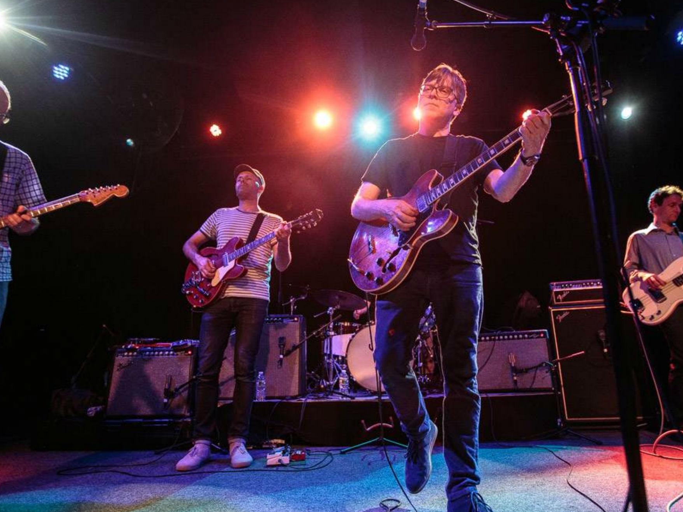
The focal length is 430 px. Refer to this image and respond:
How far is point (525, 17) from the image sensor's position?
6884mm

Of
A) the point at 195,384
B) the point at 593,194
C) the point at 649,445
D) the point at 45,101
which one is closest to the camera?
the point at 593,194

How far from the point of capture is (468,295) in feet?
7.81

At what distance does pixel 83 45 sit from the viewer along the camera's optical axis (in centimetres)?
600

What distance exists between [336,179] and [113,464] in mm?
6328

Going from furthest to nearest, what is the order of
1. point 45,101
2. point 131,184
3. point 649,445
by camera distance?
point 131,184
point 45,101
point 649,445

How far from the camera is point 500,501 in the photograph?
8.79ft

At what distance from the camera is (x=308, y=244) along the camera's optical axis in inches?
339

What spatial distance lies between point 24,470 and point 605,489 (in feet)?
15.1

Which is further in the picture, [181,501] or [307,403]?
[307,403]

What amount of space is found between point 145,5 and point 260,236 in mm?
3814

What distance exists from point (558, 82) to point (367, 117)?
3.21 meters

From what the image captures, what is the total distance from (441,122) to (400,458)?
9.72 feet

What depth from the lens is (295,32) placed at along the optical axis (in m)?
6.39

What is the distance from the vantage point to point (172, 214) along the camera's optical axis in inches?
322

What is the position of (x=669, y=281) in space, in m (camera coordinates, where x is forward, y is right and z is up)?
(4.80, 3.56, -0.28)

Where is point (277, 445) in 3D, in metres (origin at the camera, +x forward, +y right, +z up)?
(4.64, -0.70, -2.06)

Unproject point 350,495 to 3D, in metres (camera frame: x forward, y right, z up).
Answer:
(2.88, 0.05, -1.60)

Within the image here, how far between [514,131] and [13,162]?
11.2 feet

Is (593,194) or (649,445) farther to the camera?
(649,445)

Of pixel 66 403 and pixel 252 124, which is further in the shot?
pixel 252 124

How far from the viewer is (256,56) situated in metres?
6.85

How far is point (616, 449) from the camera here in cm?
418
